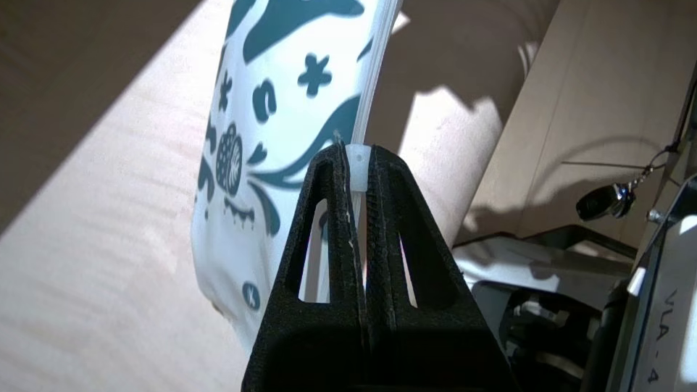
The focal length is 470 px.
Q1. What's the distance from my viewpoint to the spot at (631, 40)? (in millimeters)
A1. 1097mm

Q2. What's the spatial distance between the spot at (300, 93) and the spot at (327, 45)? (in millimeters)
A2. 16mm

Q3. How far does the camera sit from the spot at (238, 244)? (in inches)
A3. 6.0in

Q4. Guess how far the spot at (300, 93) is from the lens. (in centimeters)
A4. 13.7cm

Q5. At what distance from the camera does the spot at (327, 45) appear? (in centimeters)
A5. 13.5cm

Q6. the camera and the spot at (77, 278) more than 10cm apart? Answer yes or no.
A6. yes

